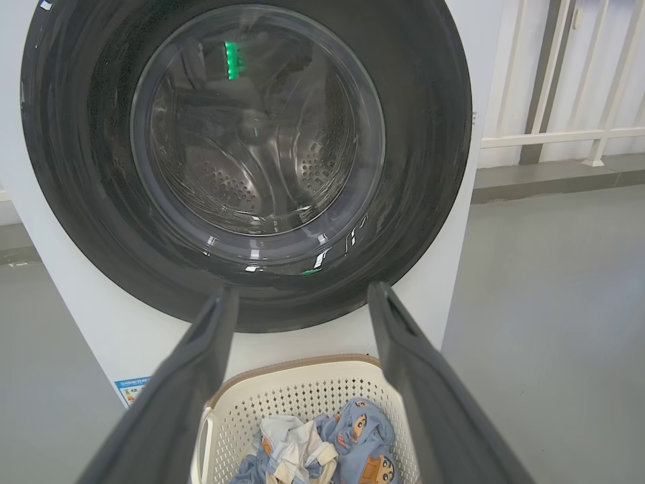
[request] checking depth order, the spot at pixel x=196, y=273 or the spot at pixel x=383, y=39 nearer the camera? Reply in plain English.
[reply] It's the spot at pixel x=383, y=39.
[request] which one closer to camera, the spot at pixel x=328, y=452 or the spot at pixel x=50, y=195? Reply in plain English.
[reply] The spot at pixel x=50, y=195 is the nearer one.
[request] Quick one: depth of the spot at pixel x=134, y=166? Reply in plain English.
[reply] Roughly 14 inches.
[request] Could you estimate how far the spot at pixel x=97, y=166 is from the camera? Reply in plain English.
[reply] Roughly 13 inches from the viewpoint.
[request] How far off is the spot at pixel x=186, y=305 from whoever took this picture? Reply in plain English.
[reply] 17 inches.
